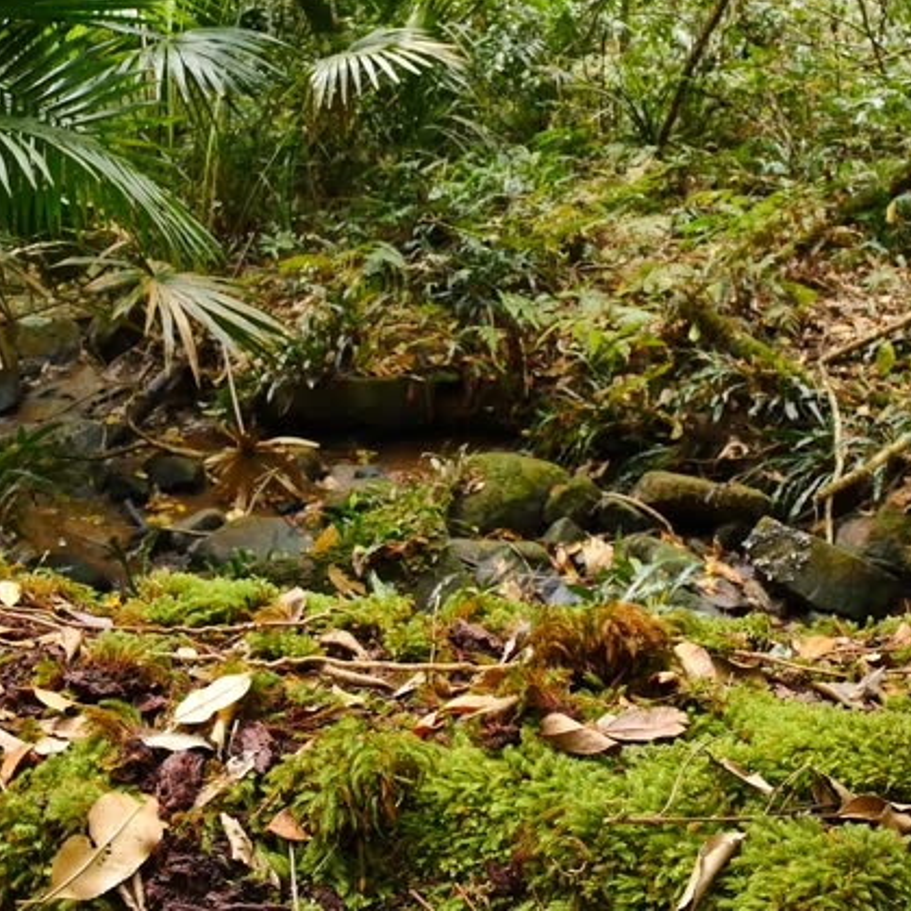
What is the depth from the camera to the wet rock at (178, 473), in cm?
550.8
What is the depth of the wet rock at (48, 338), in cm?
685.2
